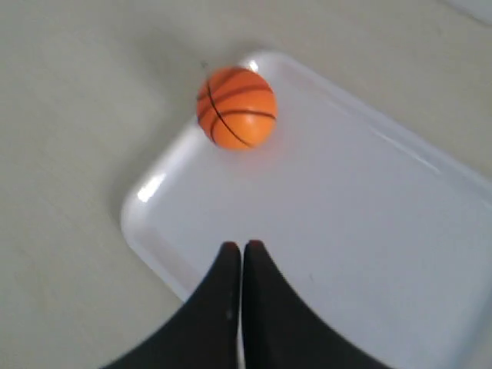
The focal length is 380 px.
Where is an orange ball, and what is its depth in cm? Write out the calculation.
Position in the image: (236, 106)
Endpoints: (233, 67), (240, 150)
Size in the image = √((240 - 233)² + (150 - 67)²) = 83 px
True size ≈ 5.8 cm
Depth = focal length · true size / size in the image = 380 · 5.8 / 83 = 26.6 cm
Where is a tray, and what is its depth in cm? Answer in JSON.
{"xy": [346, 200], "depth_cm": 27.9}
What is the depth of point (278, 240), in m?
0.28
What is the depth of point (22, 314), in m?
0.28
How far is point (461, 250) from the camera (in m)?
0.26
